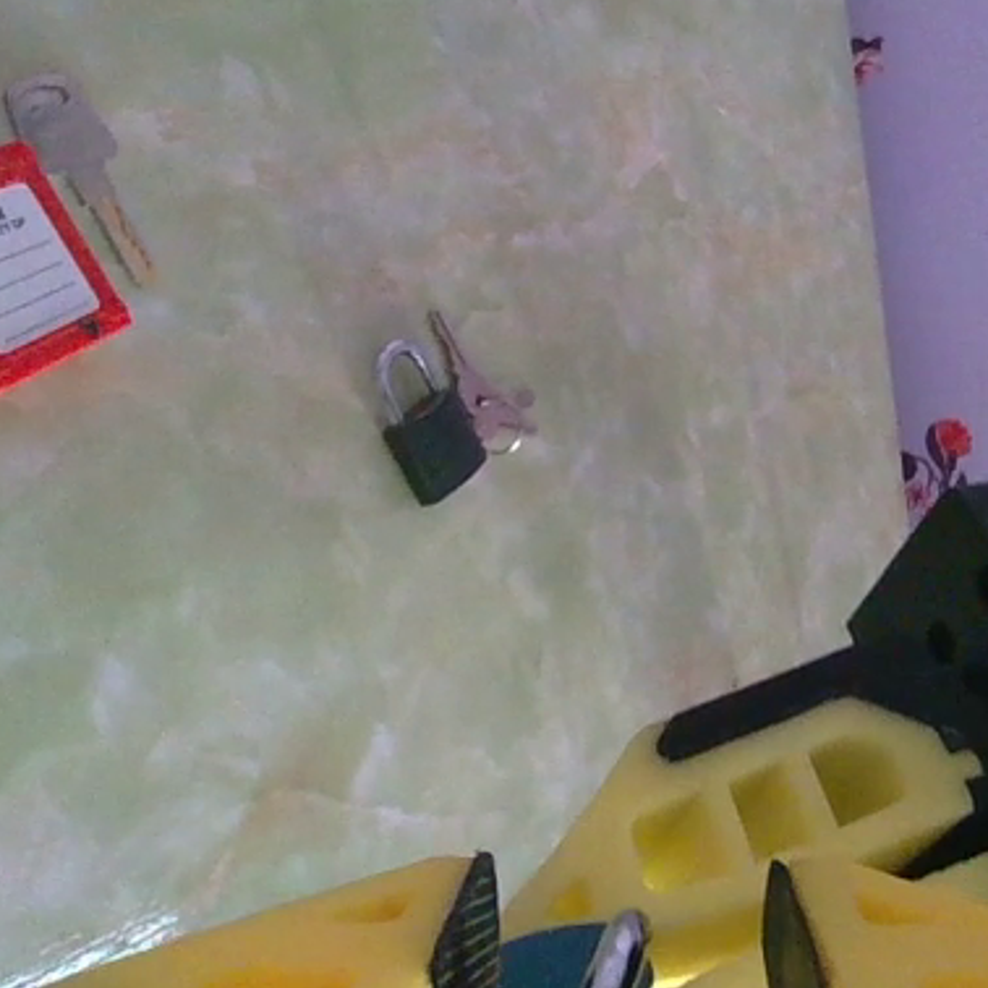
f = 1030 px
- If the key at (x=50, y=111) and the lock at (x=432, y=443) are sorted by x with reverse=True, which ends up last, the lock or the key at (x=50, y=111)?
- the key
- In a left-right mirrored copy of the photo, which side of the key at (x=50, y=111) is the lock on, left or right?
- left
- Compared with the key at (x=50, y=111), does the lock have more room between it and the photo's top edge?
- yes
